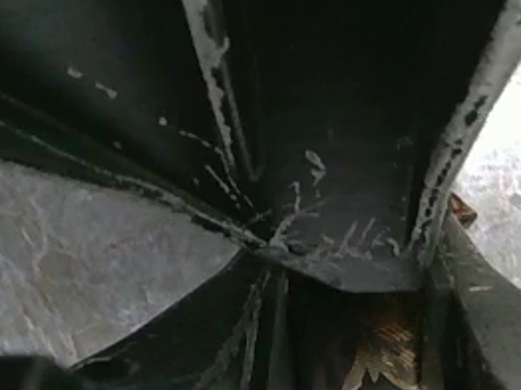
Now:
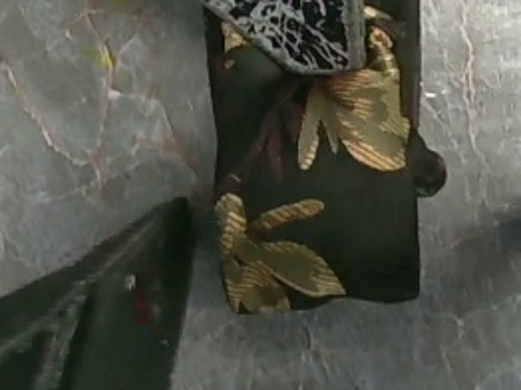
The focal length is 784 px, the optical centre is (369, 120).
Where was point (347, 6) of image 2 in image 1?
moved
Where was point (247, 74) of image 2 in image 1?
moved
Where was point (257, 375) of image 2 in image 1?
hidden
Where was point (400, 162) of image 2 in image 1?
moved
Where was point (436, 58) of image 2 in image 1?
hidden
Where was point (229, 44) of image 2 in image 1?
moved
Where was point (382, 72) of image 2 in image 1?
moved
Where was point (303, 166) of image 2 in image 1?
moved
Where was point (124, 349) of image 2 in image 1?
on the gripper
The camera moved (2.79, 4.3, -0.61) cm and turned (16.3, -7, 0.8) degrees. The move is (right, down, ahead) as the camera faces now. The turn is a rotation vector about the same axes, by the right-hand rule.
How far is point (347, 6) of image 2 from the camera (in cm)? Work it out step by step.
In image 1: it moved, so can't triangulate
Estimated depth: about 12.5 cm
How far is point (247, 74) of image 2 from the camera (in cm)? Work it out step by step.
In image 1: it moved, so can't triangulate
Estimated depth: about 14.1 cm
